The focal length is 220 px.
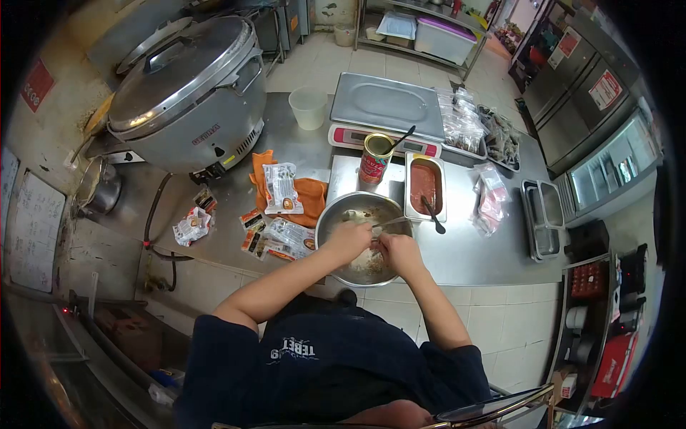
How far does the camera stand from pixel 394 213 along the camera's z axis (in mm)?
520

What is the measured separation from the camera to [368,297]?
1.27 m

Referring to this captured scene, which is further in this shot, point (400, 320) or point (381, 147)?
point (400, 320)

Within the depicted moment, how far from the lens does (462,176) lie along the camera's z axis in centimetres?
63.3

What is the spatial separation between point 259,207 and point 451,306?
0.55 m

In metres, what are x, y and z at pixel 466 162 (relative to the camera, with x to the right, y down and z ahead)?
(0.442, -0.181, 0.631)

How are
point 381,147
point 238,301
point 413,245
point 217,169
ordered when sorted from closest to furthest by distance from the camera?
point 238,301 → point 413,245 → point 381,147 → point 217,169

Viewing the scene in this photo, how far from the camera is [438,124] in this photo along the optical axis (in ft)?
1.81

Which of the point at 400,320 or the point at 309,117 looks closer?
the point at 309,117

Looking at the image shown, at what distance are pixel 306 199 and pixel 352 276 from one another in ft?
0.85

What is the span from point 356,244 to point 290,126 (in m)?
0.53

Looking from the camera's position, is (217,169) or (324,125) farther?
(324,125)

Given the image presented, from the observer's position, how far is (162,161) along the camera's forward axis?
0.48 m

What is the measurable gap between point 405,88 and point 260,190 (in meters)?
0.55

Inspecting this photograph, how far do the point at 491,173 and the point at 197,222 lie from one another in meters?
0.93

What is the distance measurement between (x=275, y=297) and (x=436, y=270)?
0.44 metres

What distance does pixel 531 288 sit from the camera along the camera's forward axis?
1.20m

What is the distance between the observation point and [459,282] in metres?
0.54

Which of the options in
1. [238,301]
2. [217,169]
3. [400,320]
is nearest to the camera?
[238,301]

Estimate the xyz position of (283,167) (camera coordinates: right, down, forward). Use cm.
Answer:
(-14.6, -14.0, 60.8)

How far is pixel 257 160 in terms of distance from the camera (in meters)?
0.64

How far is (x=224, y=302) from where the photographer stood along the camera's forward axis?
32.1 cm

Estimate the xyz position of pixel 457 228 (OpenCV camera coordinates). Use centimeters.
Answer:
(36.5, 3.6, 58.6)
